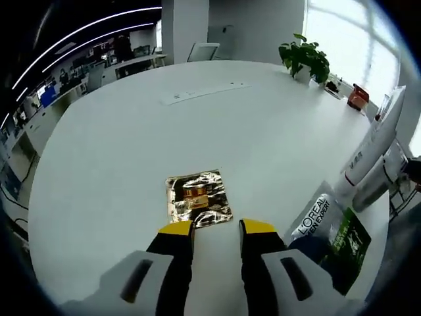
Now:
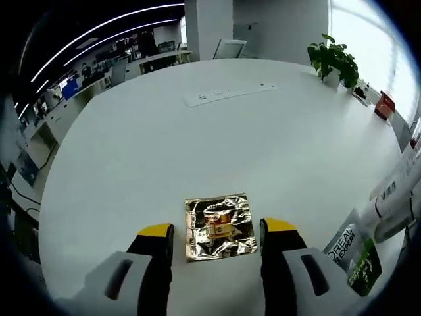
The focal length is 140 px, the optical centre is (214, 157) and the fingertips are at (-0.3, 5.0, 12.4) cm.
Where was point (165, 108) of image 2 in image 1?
[143, 108]
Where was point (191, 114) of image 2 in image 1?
[167, 111]
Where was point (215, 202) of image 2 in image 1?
[191, 178]
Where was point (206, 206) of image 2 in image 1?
[184, 182]
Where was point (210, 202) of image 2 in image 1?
[187, 178]
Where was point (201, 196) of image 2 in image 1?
[179, 175]
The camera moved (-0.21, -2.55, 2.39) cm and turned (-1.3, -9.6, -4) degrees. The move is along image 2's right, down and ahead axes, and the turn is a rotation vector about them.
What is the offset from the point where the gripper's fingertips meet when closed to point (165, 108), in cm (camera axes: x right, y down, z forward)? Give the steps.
Match in image 1: (143, 108)
Lens distortion: too large to triangulate
Estimated depth ≈ 27.8 cm
Right of the camera ≈ -10.6 cm
Down from the camera ≈ -10.6 cm
Offset = (right, down, depth) − fingertips = (-10.6, -10.6, 27.8) − (-0.3, 5.0, 12.4) = (-10.3, -15.6, 15.4) cm
Between the fingers? no
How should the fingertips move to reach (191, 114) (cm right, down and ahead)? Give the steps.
Match in image 1: (167, 111)
Lens distortion: small
With the camera's turn undone = (167, 111) rotated by (1.3, 9.6, 4) degrees = (195, 107)
Disparity in y = 107 − 114 = -7 px, too small to triangulate
Estimated depth ≈ 25.4 cm
Right of the camera ≈ -4.2 cm
Down from the camera ≈ -8.3 cm
Offset = (right, down, depth) − fingertips = (-4.2, -8.3, 25.4) − (-0.3, 5.0, 12.4) = (-3.9, -13.3, 13.0) cm
Between the fingers? no
